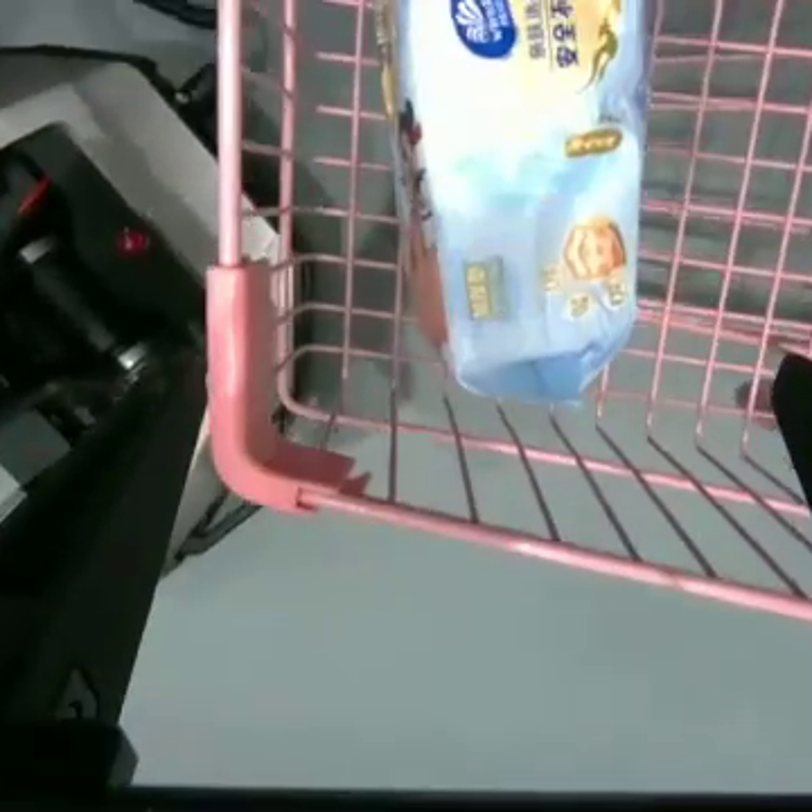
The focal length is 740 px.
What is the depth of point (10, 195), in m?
0.77
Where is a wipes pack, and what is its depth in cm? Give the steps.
Pixel: (526, 192)
Opposite edges: (420, 201), (639, 201)
Span in the image = 639 − 420 = 219 px
Actual span ≈ 7.0 cm
Distance from the camera = focal length × actual span / span in the image = 740 × 7.0 / 219 = 23.7 cm
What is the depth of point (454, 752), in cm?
113.1
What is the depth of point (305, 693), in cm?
113.8
